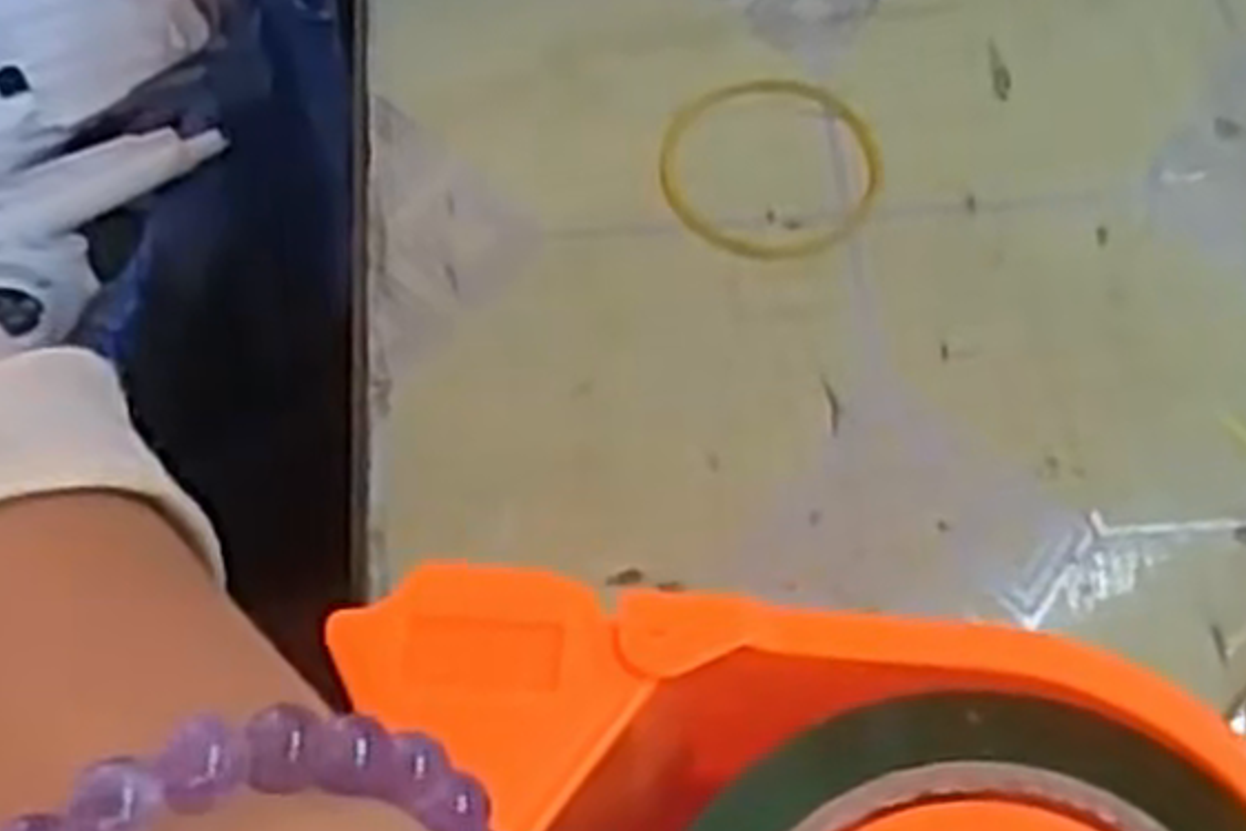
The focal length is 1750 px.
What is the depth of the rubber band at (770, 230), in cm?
38.2
